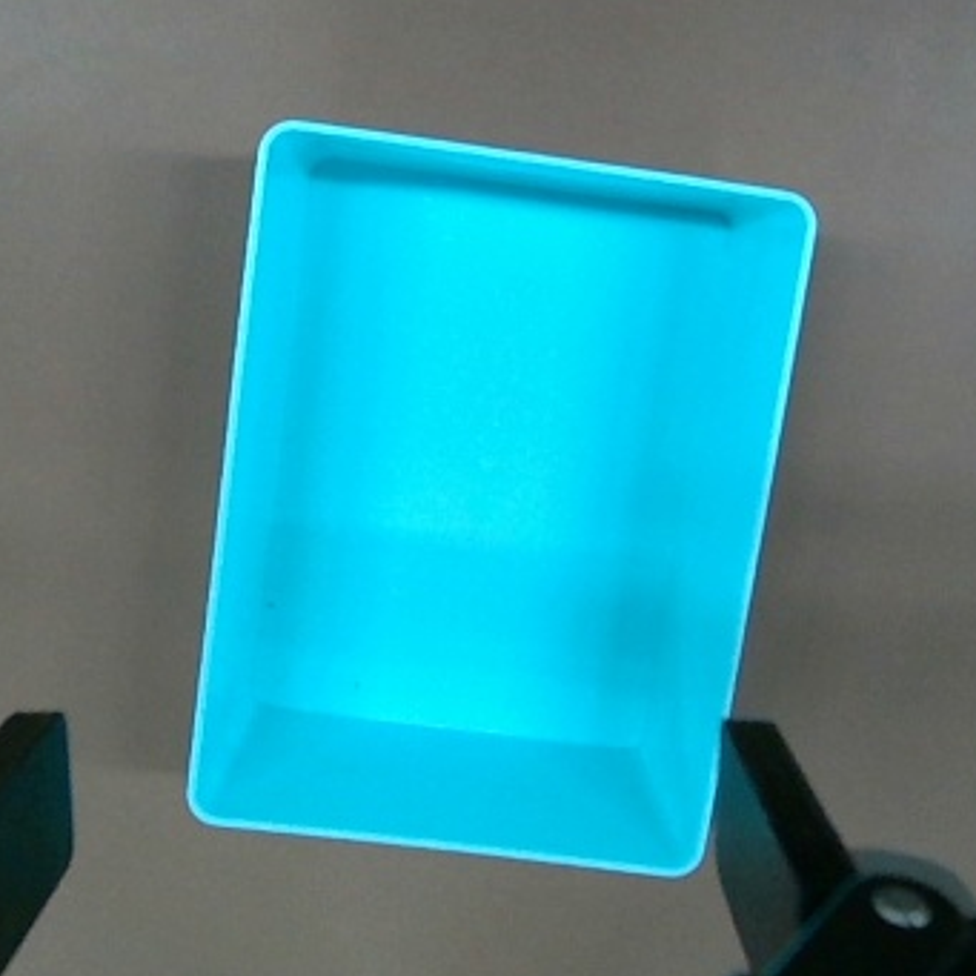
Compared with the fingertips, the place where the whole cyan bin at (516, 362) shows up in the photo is higher.
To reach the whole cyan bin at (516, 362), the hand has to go right.
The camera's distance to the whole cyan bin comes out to 0.577 m.
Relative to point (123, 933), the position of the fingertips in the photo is higher.
